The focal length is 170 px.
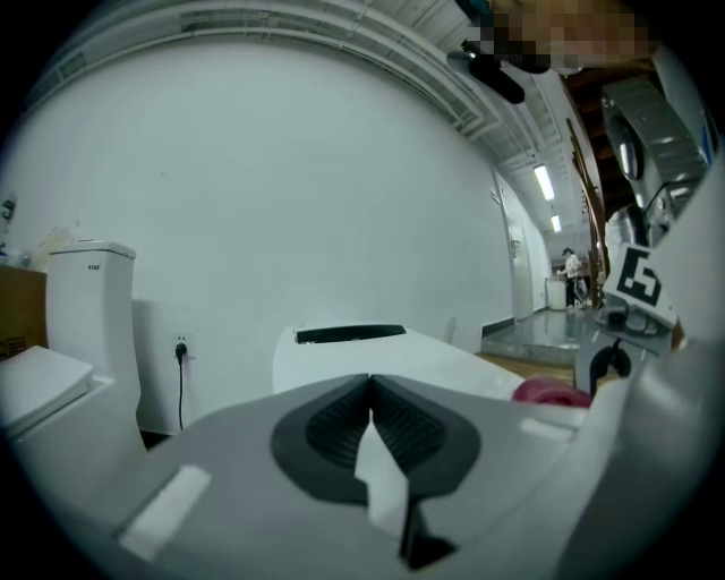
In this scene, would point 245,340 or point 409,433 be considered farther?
point 245,340

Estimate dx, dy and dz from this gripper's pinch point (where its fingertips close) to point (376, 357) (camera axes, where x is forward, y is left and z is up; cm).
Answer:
(20.4, -1.3, -7.9)

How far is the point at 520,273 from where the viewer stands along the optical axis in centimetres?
184.5

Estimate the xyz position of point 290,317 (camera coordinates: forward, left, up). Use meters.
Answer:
(0.562, 0.262, -0.102)

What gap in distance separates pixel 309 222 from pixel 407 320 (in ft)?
2.001

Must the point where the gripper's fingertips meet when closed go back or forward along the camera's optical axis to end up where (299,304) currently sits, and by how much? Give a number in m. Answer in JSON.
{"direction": "forward", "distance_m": 0.471}

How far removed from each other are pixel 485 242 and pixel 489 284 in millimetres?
378

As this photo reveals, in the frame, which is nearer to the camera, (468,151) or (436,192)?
(436,192)

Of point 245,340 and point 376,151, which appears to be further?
point 376,151

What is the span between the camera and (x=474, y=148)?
161.3 cm

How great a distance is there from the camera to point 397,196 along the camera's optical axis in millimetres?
846

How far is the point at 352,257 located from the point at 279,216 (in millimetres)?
326

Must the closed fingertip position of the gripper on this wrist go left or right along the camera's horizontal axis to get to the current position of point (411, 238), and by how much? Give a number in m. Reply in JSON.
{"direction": "right", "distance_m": 0.233}

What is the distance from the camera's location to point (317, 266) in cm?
62.2

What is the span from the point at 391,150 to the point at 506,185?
2.597 meters

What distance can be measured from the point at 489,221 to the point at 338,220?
5.355 feet

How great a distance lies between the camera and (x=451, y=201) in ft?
3.642

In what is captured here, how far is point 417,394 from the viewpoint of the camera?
73mm

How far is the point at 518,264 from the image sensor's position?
71.73 inches

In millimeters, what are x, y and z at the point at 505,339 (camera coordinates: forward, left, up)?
(1125, -1129, -411)

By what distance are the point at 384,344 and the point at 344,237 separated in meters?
0.474

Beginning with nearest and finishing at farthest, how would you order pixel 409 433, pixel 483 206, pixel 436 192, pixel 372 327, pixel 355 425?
pixel 409 433, pixel 355 425, pixel 372 327, pixel 436 192, pixel 483 206

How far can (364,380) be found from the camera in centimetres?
10.1

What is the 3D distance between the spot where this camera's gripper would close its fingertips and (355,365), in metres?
0.188

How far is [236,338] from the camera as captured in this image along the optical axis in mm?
470

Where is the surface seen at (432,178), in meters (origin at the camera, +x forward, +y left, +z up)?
(1.033, -0.463, 0.772)

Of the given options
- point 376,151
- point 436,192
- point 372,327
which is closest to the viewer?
point 372,327
